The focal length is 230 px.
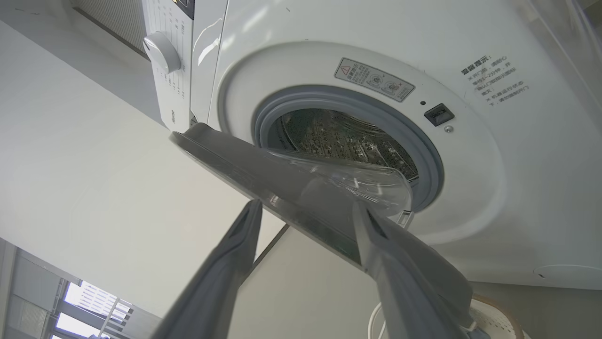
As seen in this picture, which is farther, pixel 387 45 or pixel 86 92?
pixel 86 92

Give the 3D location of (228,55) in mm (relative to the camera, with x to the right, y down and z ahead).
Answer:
(-83, -135, 271)

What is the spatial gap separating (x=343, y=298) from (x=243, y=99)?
77.7 centimetres

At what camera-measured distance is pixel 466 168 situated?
0.279 metres

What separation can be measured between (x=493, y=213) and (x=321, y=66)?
304mm

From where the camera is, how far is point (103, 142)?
60.35 inches

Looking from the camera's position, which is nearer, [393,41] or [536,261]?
[393,41]

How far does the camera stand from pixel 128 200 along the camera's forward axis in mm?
1570

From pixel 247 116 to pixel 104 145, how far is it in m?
1.689

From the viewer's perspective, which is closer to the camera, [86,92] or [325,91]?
[325,91]

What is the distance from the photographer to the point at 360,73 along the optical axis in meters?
0.231

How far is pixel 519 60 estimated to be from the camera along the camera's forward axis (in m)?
0.150

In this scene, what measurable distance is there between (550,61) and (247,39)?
0.249 metres

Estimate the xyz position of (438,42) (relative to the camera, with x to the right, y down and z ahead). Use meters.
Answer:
(0.103, -0.093, 0.164)

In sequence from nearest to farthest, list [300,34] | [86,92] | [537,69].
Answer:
[537,69], [300,34], [86,92]

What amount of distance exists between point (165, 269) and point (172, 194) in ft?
1.774

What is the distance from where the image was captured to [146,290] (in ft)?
5.292

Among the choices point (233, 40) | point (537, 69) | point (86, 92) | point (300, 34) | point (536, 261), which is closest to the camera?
point (537, 69)

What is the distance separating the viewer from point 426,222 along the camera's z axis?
43.0cm

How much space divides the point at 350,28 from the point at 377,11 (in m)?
0.026

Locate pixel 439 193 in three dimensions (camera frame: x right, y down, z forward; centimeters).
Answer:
(21.5, 3.7, 34.9)

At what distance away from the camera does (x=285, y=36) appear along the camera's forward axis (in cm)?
21.3

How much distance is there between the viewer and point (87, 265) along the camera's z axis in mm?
1554
